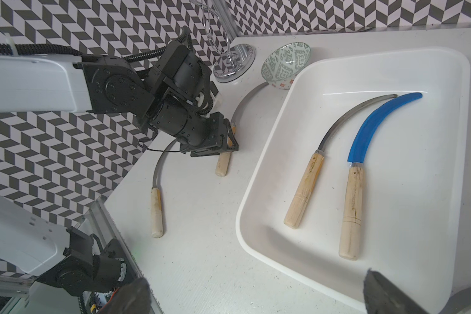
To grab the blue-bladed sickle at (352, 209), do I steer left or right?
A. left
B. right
B
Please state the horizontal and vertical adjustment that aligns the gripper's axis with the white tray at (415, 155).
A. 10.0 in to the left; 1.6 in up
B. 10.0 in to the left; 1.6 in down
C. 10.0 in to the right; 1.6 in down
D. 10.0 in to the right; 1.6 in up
C
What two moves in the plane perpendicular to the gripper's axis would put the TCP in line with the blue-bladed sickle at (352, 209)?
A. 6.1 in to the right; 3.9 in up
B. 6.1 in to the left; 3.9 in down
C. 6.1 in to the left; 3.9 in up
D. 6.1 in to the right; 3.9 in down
D
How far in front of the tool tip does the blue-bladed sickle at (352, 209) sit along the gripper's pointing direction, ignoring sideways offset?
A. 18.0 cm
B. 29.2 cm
A
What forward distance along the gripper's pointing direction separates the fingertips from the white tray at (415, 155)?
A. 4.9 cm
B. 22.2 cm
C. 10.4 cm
B
